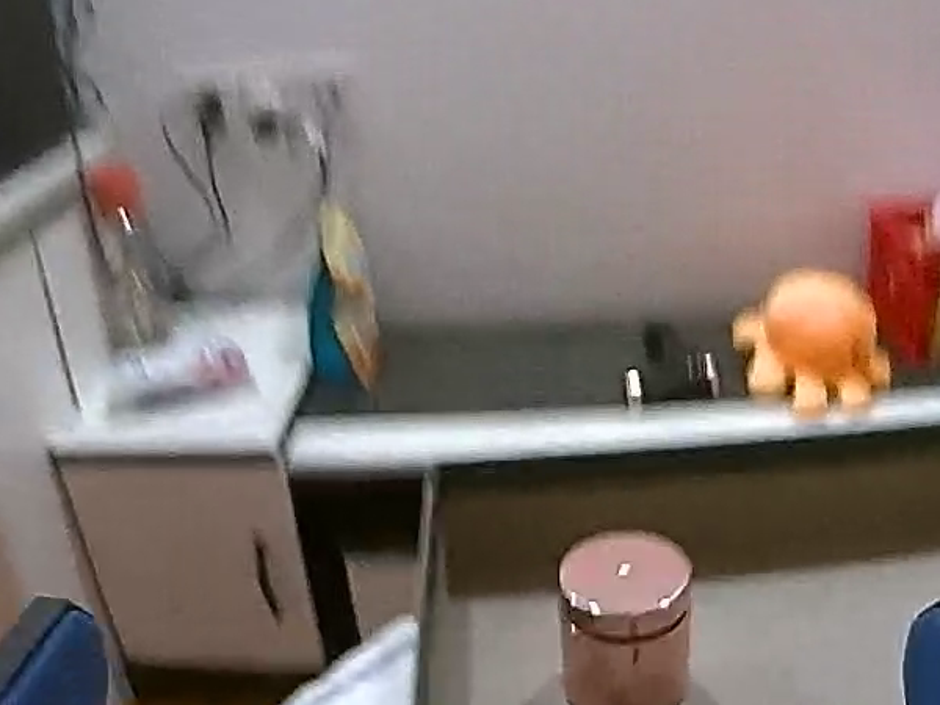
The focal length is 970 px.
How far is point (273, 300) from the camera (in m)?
1.375
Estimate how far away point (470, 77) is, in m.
1.261
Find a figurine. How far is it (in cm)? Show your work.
Pixel: (812, 337)
Opposite edges: (751, 360), (875, 324)
Apparent span = √((875 - 751)² + (360 - 324)²) = 129 px
Actual span ≈ 15.6 cm
Distance = focal length · actual span / apparent span = 970 · 15.6 / 129 = 117.3 cm
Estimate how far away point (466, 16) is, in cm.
122.9
